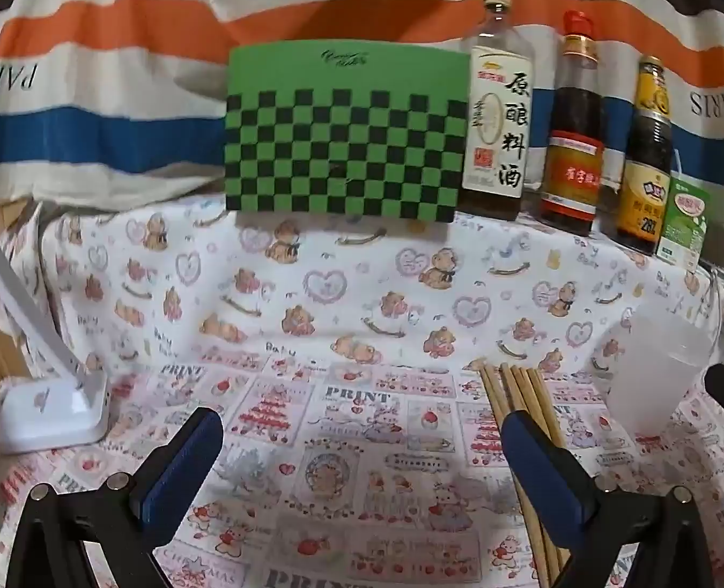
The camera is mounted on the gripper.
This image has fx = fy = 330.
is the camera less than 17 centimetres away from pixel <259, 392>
No
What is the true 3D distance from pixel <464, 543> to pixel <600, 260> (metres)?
~0.273 metres
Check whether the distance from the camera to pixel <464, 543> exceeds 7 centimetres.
Yes
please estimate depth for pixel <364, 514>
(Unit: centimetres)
~15.9 centimetres
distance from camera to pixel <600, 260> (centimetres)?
~25.7 centimetres
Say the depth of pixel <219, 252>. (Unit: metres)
~0.264 metres
